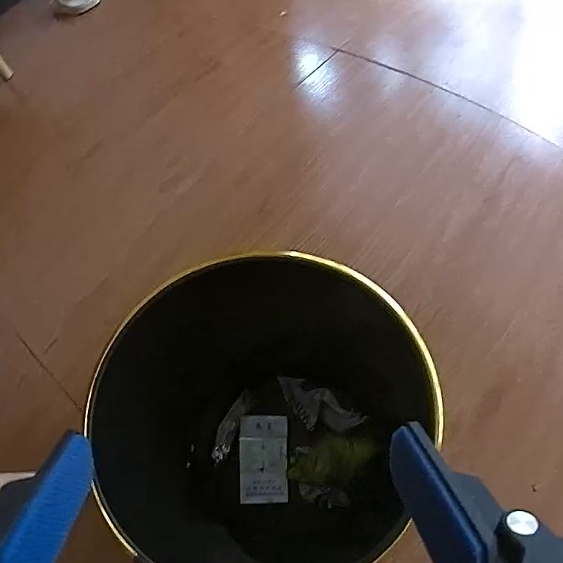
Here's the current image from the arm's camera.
**Is the small white packet too wide to fit between gripper fingers that open to 0.11 m?**
No.

**Along the camera's axes, how far is it from the green snack bag at [333, 458] to the small white packet at [264, 462] in each of left/right, up/down and forward/back? Report lengths in metres.**
left: 0.072, down: 0.011, forward: 0.027

